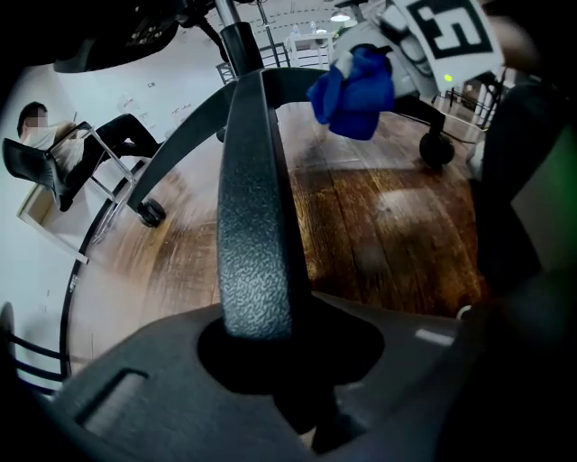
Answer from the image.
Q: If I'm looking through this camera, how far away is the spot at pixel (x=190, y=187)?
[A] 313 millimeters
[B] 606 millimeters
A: A
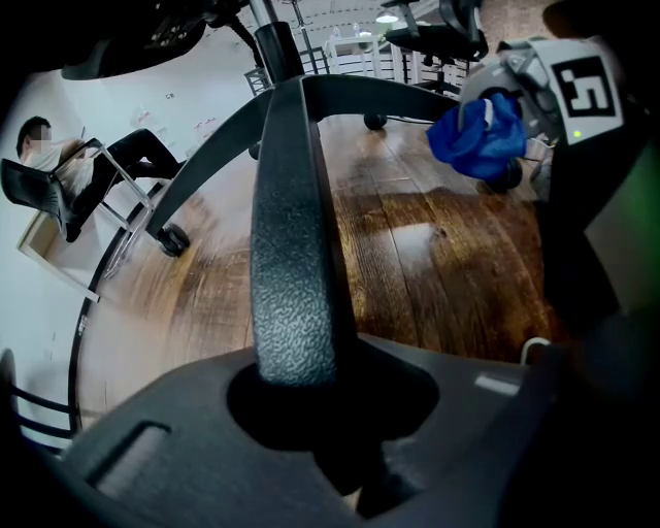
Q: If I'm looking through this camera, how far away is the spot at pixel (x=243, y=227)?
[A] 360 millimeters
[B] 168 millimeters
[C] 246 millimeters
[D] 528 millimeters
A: C
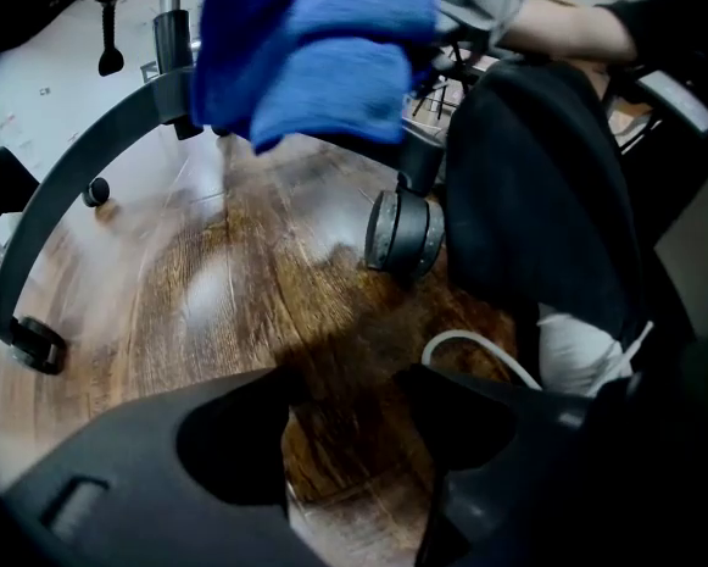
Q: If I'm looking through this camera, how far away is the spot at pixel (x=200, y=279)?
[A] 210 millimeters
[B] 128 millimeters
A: B
